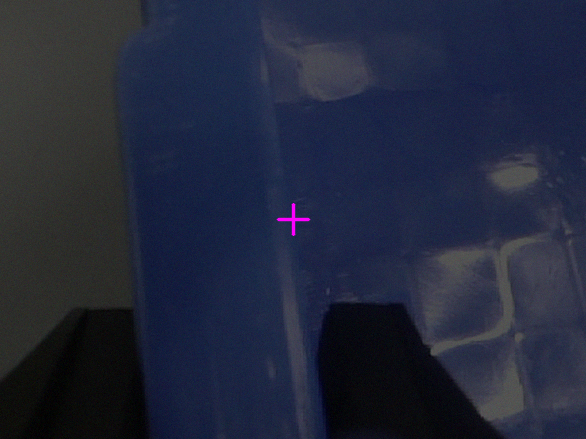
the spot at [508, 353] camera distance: 26.7 centimetres
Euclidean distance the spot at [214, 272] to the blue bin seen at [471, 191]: 20.5 centimetres
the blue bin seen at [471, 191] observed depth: 27.1 centimetres
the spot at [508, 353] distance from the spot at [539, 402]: 2.0 centimetres
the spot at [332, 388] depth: 9.2 centimetres
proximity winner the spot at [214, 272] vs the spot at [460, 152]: the spot at [214, 272]
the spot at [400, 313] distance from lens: 10.2 centimetres
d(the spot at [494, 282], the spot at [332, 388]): 18.7 centimetres
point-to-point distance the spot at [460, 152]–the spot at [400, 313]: 18.4 centimetres
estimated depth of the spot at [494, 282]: 26.7 centimetres
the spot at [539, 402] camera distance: 26.7 centimetres
